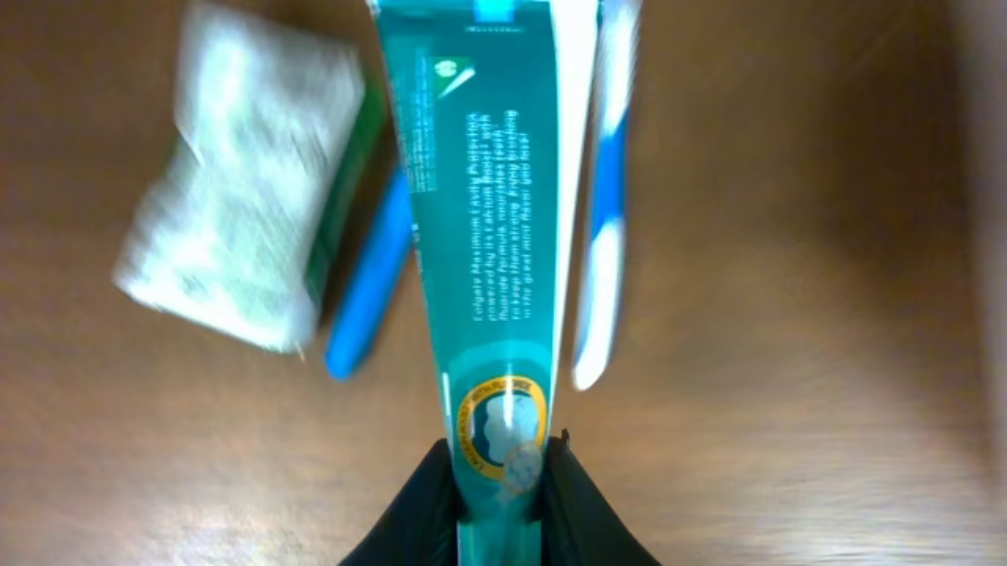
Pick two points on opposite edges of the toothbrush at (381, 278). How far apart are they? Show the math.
Actual span ≈ 1.3 cm
Edges: (358, 269), (396, 284)
Apparent span = √((396 − 358)² + (284 − 269)²) = 41 px
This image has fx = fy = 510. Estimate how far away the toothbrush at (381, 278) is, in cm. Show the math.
Distance = focal length × actual span / apparent span = 510 × 1.3 / 41 = 16.2 cm
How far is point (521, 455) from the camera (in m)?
0.07
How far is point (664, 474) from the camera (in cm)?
17.0
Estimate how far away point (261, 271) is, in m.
0.15
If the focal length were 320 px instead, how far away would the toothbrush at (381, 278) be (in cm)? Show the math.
Distance = focal length × actual span / apparent span = 320 × 1.3 / 41 = 10.1 cm
